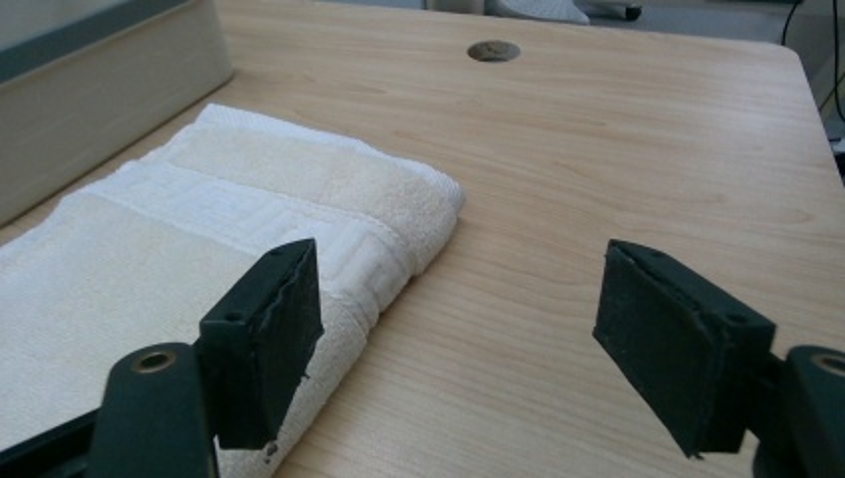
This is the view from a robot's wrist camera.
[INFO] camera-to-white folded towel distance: 181mm
